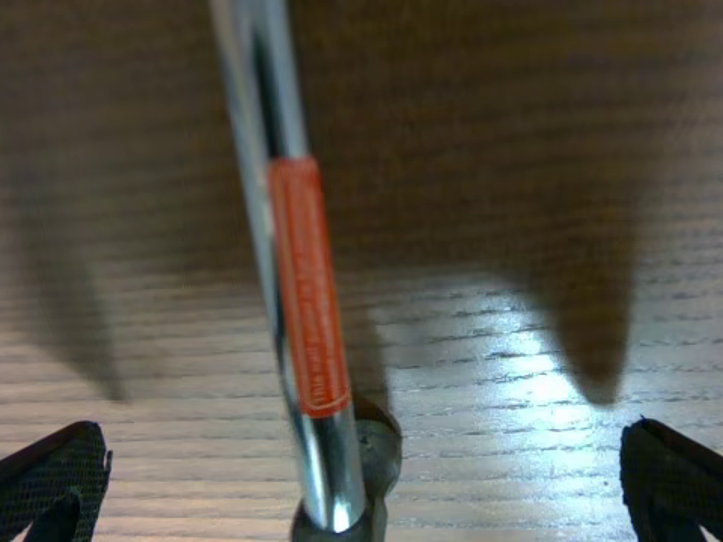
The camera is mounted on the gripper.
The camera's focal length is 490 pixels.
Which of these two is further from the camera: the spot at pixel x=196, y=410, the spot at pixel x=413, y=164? spot at pixel x=196, y=410
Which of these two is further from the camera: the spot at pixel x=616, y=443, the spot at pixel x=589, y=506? spot at pixel x=589, y=506
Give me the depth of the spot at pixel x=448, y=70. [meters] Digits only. 0.077
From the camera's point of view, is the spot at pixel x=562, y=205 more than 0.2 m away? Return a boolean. false
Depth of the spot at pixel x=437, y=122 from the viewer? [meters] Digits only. 0.080
